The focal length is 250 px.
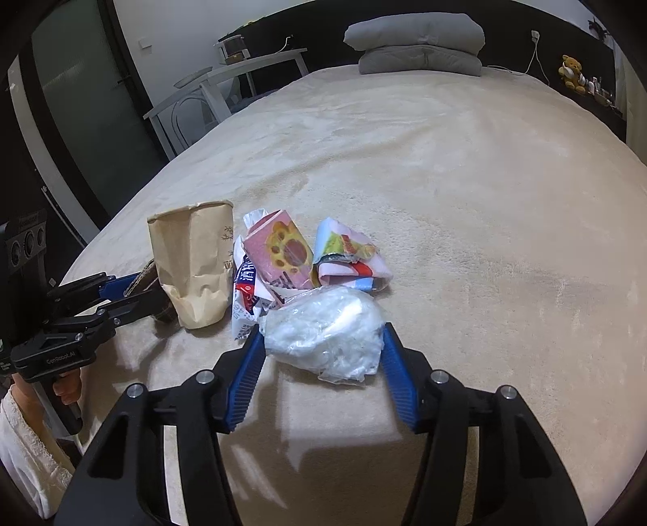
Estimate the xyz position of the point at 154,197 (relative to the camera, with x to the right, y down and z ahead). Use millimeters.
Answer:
(-331, -142, 401)

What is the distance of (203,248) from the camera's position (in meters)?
0.156

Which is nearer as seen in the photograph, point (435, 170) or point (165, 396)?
point (165, 396)

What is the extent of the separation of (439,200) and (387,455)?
0.612ft

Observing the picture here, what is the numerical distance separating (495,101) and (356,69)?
1.001 meters

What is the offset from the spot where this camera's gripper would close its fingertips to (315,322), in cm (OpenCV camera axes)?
(-0.3, -1.4, -2.7)

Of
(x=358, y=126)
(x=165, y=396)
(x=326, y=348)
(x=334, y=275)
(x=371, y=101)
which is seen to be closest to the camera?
(x=165, y=396)

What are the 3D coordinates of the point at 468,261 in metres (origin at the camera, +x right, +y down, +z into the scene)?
(0.099, -0.005, 0.145)

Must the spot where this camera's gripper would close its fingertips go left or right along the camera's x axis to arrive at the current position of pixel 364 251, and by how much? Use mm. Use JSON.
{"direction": "right", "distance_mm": 26}

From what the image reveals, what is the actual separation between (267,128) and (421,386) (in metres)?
0.546

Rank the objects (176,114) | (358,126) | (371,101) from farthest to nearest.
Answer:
(176,114) → (371,101) → (358,126)

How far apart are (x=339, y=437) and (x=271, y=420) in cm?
3.8

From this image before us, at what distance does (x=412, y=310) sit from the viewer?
0.456 feet

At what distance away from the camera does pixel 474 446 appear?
0.079 m

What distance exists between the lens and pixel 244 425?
0.114m

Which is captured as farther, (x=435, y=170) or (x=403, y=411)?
(x=435, y=170)

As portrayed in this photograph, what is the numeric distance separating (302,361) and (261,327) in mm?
25

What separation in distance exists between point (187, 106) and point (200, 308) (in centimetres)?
165.3

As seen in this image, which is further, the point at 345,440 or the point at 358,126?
the point at 358,126

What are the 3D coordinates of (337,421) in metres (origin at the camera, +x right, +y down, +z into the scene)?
(0.009, 0.076, 0.108)

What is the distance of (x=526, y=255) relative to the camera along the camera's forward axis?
13.2cm

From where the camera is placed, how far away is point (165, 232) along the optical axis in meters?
0.144

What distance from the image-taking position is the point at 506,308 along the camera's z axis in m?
0.118

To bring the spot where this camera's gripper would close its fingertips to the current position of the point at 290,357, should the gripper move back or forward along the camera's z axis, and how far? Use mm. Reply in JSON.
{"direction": "back", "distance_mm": 28}

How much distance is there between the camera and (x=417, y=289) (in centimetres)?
14.6

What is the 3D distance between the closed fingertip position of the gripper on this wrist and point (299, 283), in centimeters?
3.2

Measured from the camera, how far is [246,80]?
150.5cm
